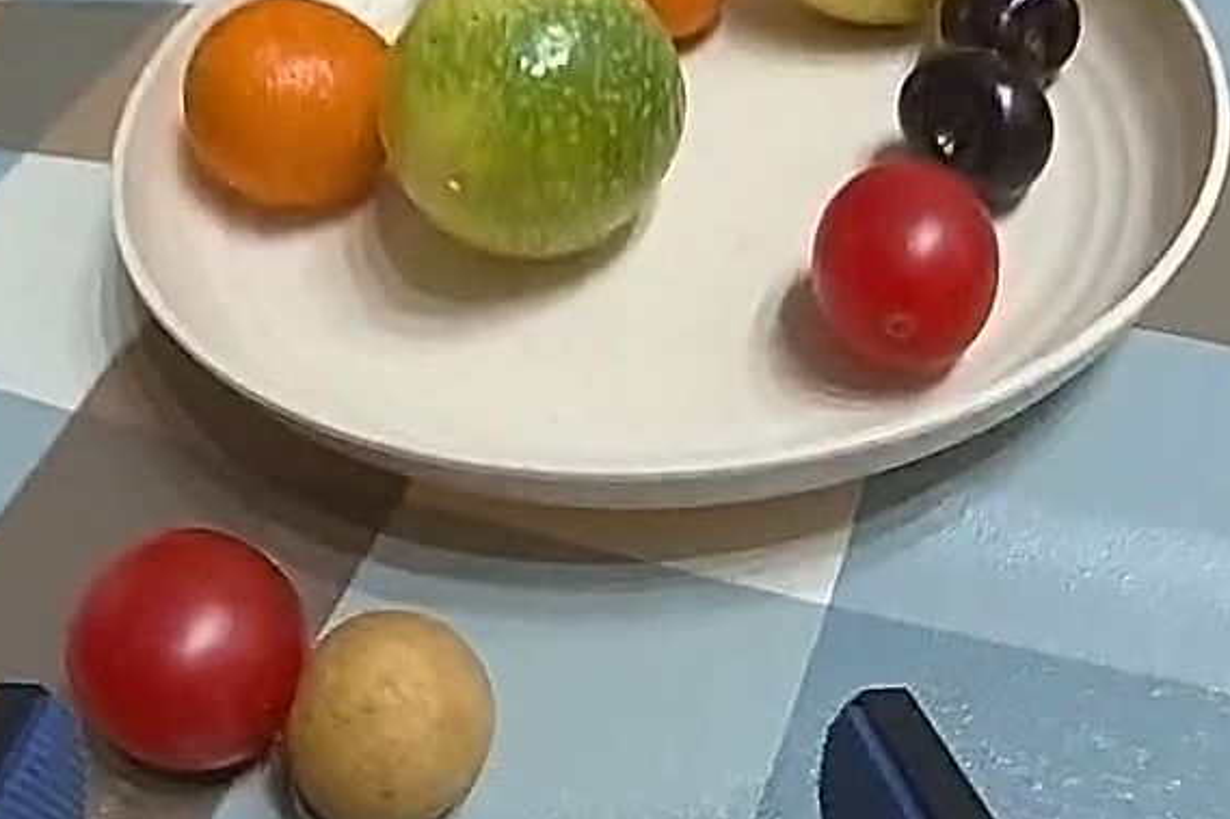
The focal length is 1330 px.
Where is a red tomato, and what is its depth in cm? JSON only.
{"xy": [186, 645], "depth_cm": 15.8}
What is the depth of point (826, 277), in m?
0.186
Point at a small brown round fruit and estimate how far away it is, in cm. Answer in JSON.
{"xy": [390, 722], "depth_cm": 14.9}
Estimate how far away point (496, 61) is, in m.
0.193
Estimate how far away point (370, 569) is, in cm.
19.2
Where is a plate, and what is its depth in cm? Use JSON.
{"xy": [666, 361], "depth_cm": 20.5}
